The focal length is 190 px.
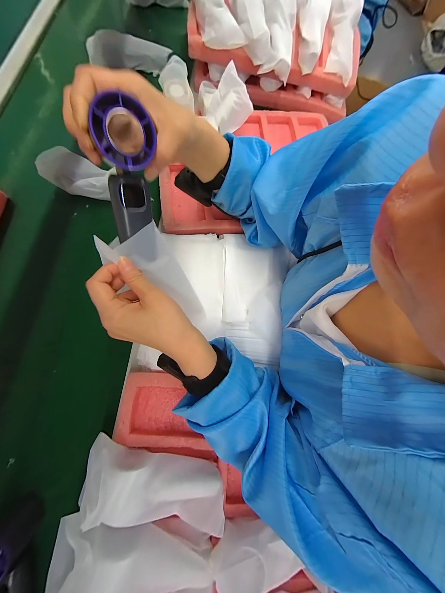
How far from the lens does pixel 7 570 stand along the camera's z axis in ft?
0.732

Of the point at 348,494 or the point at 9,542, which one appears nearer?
the point at 348,494

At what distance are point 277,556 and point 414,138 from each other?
1.531 feet

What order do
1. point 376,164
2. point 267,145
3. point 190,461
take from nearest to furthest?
1. point 376,164
2. point 190,461
3. point 267,145

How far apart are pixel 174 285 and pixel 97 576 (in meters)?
0.322

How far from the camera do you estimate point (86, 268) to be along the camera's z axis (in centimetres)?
37.8

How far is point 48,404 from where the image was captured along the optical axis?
1.039 feet

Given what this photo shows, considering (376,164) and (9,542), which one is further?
(9,542)

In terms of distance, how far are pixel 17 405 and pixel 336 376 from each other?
0.480m

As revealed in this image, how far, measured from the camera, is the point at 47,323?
33.3 cm

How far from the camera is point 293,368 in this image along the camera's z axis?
27.7 cm

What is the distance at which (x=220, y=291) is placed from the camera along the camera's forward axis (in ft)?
1.155

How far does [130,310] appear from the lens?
196mm

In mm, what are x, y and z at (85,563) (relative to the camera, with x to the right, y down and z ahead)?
(-146, 283, 205)

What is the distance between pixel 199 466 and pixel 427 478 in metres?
0.264

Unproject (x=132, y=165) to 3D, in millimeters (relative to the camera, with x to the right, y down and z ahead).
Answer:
(-85, -123, 181)

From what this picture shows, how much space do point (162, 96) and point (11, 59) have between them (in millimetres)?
607

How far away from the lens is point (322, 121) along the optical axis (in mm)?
512

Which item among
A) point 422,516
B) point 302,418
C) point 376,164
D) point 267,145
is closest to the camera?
point 422,516

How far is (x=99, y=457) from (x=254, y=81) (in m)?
0.841

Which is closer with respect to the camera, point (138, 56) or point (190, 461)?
point (190, 461)

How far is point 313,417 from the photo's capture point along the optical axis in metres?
0.192

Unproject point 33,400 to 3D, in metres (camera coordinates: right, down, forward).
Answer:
(-0.311, 0.171, 0.317)
